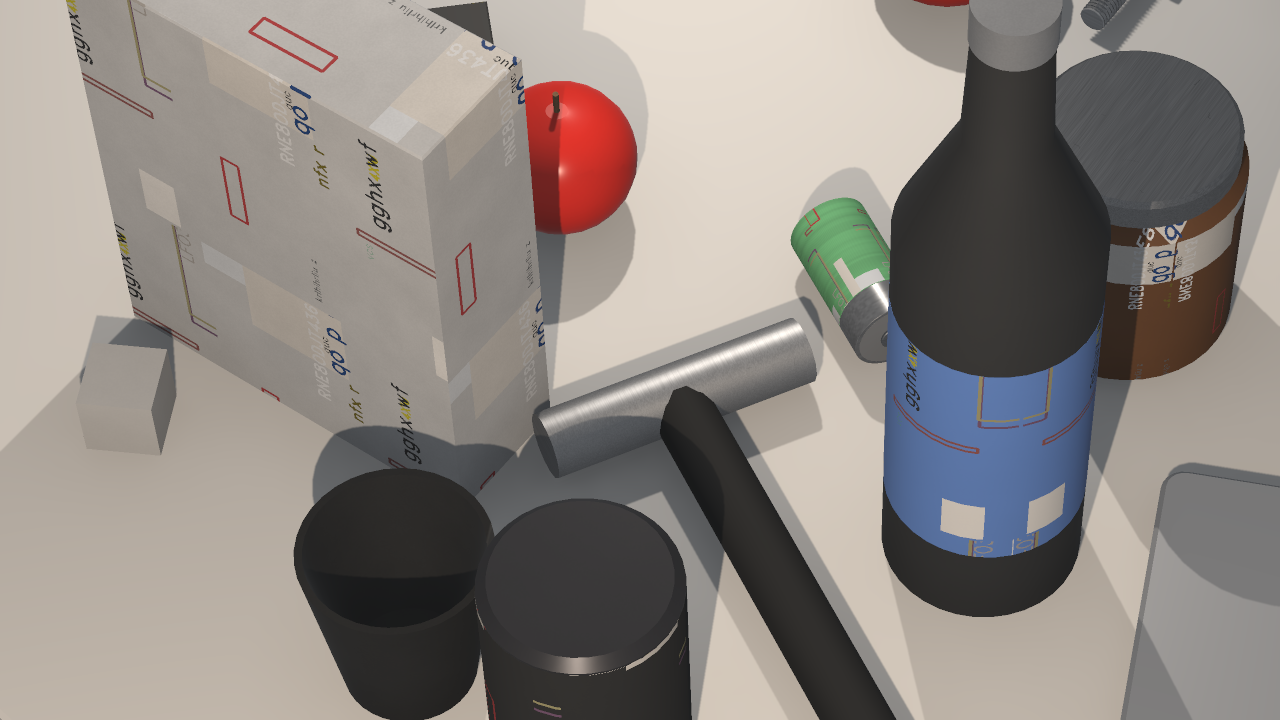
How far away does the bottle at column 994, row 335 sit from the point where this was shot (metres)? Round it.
1.3
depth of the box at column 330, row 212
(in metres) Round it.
1.4
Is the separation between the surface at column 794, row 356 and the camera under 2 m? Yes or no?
Yes.
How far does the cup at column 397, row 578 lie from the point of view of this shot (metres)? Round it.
1.5
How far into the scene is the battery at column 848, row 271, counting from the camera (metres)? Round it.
1.5
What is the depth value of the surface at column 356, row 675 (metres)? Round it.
1.4
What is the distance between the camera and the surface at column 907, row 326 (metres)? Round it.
1.4
